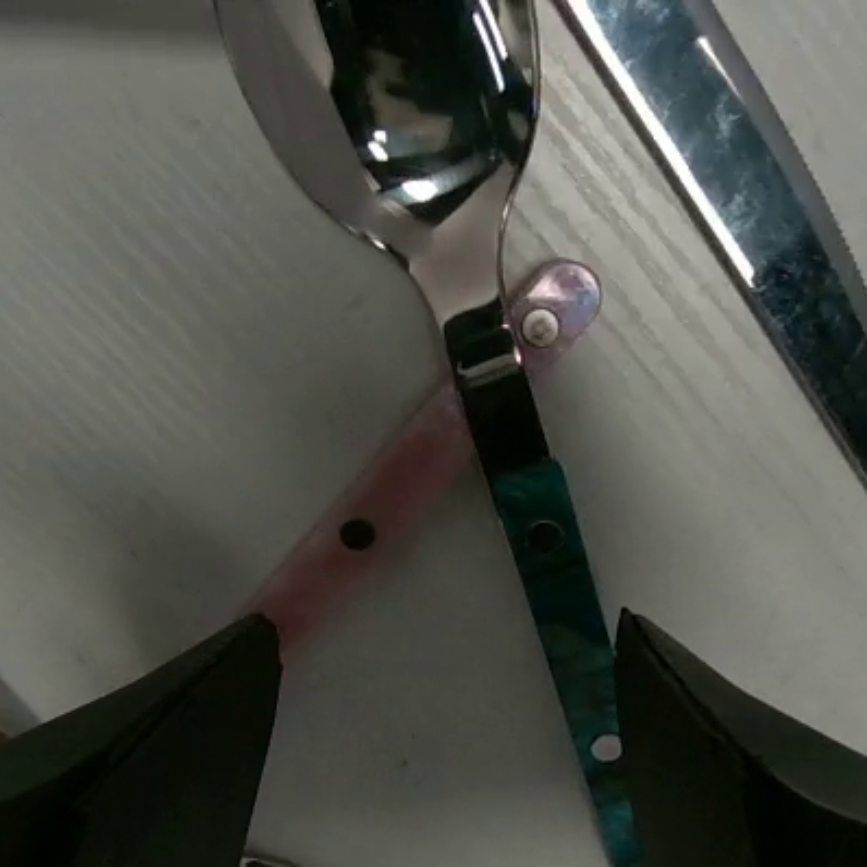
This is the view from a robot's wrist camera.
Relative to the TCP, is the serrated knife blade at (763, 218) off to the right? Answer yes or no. Yes
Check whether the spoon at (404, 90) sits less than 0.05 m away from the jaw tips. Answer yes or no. No
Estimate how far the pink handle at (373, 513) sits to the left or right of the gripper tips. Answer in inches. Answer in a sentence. To line the gripper up with the pink handle at (373, 513), it needs to move 0.5 in left.
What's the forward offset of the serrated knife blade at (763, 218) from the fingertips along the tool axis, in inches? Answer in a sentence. Counting only the direction the gripper points, the serrated knife blade at (763, 218) is ahead of the jaw tips by 1.8 in.
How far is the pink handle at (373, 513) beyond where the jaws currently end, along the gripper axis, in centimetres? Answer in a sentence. Along the gripper's pointing direction, the pink handle at (373, 513) lies ahead of the fingertips by 1.7 cm.
